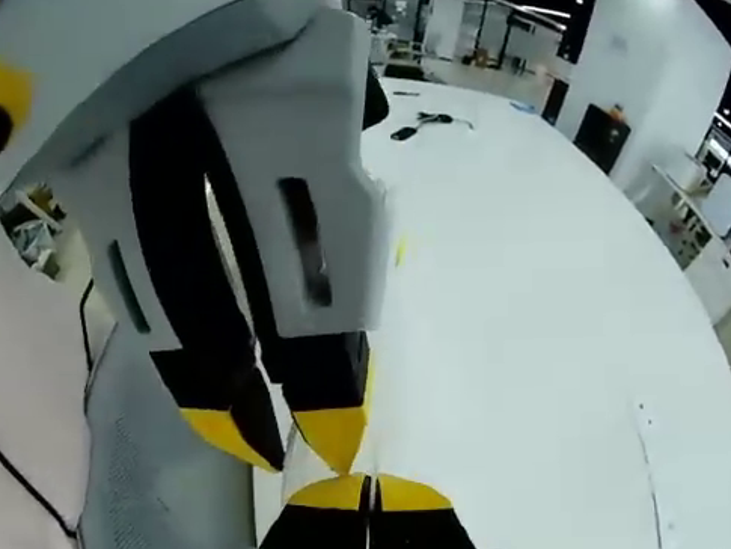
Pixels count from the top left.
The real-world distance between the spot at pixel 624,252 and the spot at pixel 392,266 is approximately 25.9 inches.
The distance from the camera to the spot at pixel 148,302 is 2.6 inches.
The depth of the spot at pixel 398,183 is 26.8 inches.
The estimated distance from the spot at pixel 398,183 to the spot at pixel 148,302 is 26.0 inches.
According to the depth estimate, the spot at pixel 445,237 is 22.3 inches from the camera.
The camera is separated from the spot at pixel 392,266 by 19.9 inches.
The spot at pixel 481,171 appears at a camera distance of 30.4 inches.
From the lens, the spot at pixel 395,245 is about 21.2 inches away.
